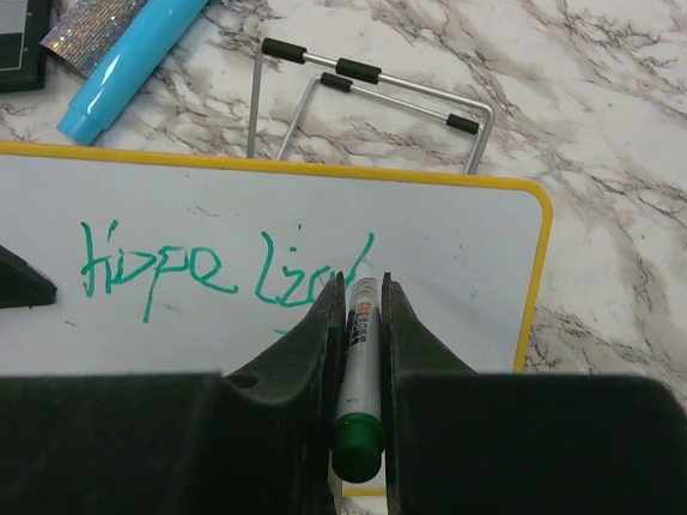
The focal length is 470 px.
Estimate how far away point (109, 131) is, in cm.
38.6
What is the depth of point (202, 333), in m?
0.25
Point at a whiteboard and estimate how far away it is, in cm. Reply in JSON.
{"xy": [176, 256], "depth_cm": 24.5}
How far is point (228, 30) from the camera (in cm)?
41.8
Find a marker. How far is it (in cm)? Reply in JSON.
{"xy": [357, 437], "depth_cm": 8.0}
